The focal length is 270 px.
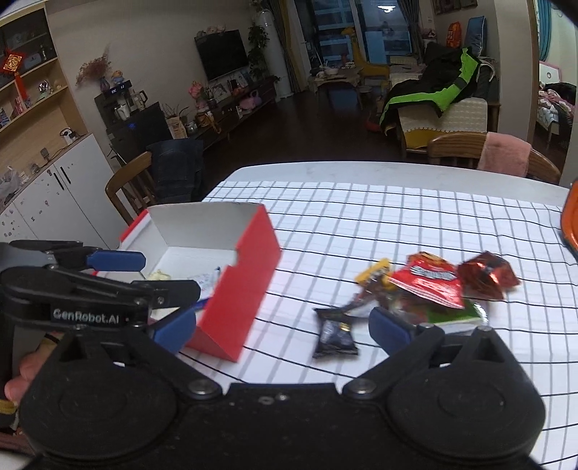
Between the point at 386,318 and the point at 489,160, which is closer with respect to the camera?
the point at 386,318

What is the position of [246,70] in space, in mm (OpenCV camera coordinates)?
(-583, -2761, 3568)

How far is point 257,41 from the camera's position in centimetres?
339.2

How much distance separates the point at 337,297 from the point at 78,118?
2.193 m

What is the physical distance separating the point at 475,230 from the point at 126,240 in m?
0.627

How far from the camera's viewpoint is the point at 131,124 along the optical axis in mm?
1759

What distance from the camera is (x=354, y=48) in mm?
3413

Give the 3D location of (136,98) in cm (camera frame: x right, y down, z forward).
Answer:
(-127.5, -127.9, 182.9)

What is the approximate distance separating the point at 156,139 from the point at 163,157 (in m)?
1.121

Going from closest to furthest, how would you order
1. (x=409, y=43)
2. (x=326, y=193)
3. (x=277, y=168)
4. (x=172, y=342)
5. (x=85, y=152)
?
(x=172, y=342)
(x=326, y=193)
(x=277, y=168)
(x=85, y=152)
(x=409, y=43)

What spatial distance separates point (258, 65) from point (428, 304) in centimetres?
455.0

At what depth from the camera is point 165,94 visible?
237.0 centimetres

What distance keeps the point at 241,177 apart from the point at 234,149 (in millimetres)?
2346

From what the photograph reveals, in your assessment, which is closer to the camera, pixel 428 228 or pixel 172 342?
pixel 172 342

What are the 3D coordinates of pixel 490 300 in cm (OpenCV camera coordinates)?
(28.9, 7.6, 28.9)

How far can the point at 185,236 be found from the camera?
0.508 m

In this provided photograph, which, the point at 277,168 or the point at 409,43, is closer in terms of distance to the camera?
the point at 277,168

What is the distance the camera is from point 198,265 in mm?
486

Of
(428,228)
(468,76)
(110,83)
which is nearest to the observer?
(428,228)

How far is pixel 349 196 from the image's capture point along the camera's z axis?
528 millimetres

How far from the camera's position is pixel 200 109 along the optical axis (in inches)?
111.45

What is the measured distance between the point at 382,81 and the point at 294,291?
429.9cm

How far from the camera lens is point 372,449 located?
0.038m
